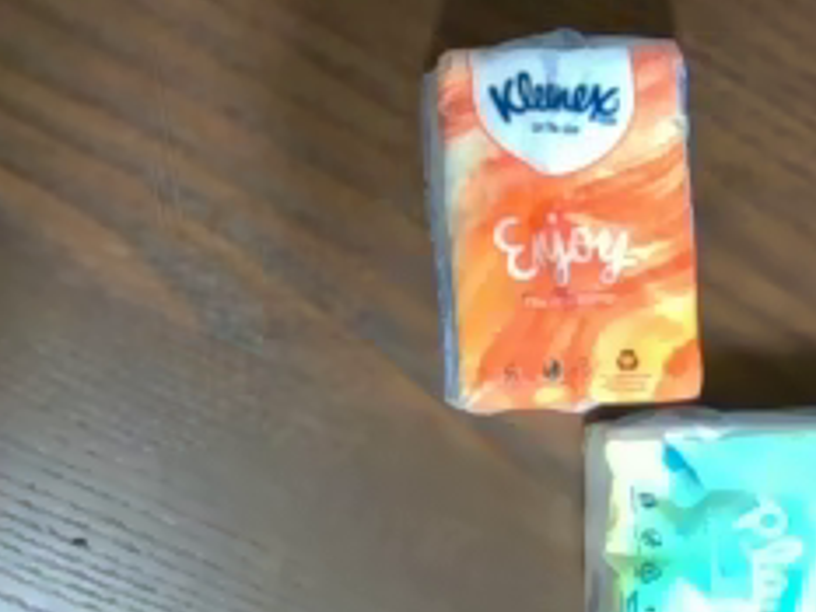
In a mirror-image copy of this picture, where would the green packet at <761, 512> be relative to the orange Kleenex pack: left or right? Answer: Left.
Suppose the image were accidentally flipped horizontally. Would the orange Kleenex pack then show up to the right or left of the green packet at <761, 512>? Answer: Right.
Suppose the image is a map with north at the bottom. Is the green packet at <761, 512> north of the orange Kleenex pack? Answer: Yes.
